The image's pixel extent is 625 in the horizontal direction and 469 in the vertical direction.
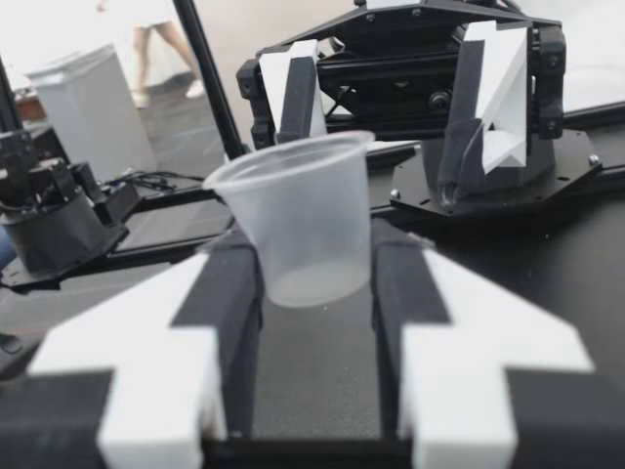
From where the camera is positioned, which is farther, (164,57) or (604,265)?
(164,57)

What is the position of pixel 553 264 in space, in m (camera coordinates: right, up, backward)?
(0.195, -0.017, -0.498)

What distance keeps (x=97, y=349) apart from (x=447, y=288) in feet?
0.146

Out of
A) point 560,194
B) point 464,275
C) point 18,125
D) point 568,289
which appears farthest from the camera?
point 18,125

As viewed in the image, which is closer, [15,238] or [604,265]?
[604,265]

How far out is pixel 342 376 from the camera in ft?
1.450

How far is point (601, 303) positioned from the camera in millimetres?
437

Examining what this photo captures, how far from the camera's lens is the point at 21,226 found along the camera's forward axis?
2.418 ft

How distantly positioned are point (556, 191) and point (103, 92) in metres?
3.526

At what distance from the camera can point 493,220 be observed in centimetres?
58.7

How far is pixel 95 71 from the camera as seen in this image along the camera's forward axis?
3617 millimetres

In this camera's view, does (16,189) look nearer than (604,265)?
No

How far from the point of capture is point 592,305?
0.438 metres

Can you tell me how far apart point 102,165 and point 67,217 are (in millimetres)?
2967

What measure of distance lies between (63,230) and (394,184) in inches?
15.77

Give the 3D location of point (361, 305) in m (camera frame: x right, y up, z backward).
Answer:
(0.043, -0.052, -0.517)

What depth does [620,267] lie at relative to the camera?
1.540 ft

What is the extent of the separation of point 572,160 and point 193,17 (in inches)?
18.99

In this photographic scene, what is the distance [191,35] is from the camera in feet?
2.566

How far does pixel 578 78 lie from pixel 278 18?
41.1 centimetres

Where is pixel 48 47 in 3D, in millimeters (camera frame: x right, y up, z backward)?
(-1674, 1257, -3980)

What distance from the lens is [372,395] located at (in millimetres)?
417

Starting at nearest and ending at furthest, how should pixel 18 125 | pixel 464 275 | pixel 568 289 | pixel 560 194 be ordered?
pixel 464 275 → pixel 568 289 → pixel 560 194 → pixel 18 125
